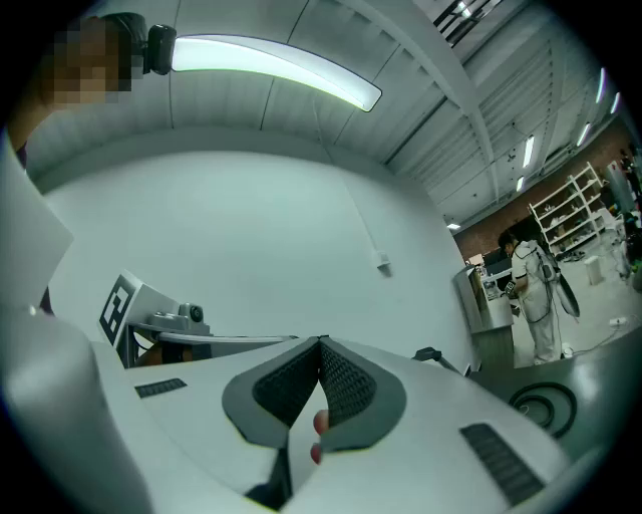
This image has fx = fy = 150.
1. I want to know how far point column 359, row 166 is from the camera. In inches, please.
Roughly 51.2 in from the viewpoint.
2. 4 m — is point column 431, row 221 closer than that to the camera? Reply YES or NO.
YES
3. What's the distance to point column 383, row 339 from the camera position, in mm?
Estimated at 679 mm.
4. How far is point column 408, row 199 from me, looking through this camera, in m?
Roughly 1.511 m from the viewpoint.
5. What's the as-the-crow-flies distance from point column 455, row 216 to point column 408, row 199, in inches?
approx 169.1 in
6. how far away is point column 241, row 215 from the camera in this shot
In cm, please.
The camera is 61.4 cm from point column 241, row 215.
